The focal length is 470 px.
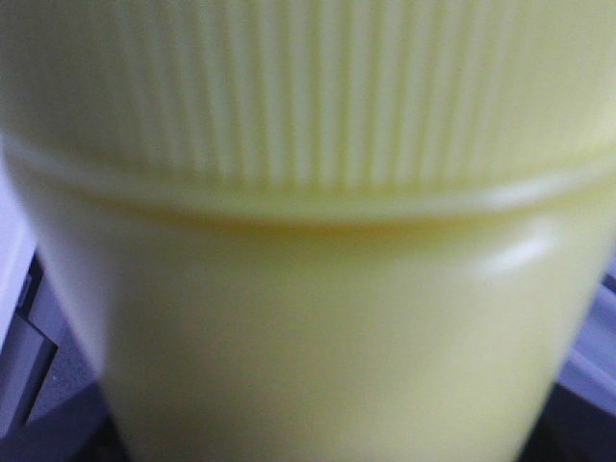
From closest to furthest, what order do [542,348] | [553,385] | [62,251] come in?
[553,385]
[62,251]
[542,348]

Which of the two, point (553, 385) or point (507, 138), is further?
point (507, 138)

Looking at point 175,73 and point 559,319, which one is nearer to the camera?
point 175,73

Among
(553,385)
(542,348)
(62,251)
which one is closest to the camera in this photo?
(553,385)

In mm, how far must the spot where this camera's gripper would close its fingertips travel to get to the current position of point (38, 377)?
409

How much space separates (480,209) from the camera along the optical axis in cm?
7.8

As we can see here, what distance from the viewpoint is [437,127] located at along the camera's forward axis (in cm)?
6.6

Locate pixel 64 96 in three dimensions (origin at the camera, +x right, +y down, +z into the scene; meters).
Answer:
(-0.034, -0.017, 0.067)

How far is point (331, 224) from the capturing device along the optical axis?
0.202ft

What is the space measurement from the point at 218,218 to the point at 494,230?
0.047 meters

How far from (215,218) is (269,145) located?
12mm

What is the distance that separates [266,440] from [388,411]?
2.0cm

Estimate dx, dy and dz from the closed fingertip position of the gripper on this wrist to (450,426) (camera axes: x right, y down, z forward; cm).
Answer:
(1.8, -0.3, -4.9)

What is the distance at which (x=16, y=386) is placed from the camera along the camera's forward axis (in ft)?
1.458

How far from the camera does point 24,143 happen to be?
0.079 metres

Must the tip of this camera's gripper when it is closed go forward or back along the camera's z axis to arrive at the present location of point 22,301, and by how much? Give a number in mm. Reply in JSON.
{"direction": "forward", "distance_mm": 288}

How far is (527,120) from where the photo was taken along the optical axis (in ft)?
0.246

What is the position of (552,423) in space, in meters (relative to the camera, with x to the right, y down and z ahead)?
(0.030, 0.025, 0.057)

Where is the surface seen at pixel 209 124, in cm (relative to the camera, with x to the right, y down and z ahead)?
(-1.2, -1.2, 6.0)

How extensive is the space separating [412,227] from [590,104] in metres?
0.041

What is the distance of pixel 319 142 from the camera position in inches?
2.38

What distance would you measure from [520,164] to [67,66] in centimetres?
7.1

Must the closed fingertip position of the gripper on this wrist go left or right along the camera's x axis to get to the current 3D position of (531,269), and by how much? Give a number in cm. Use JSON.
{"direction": "right", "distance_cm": 3.9}

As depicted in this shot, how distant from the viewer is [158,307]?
51 millimetres

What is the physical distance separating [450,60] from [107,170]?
0.050 meters

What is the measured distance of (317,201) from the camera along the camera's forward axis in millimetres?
63

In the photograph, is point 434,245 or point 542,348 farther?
point 542,348
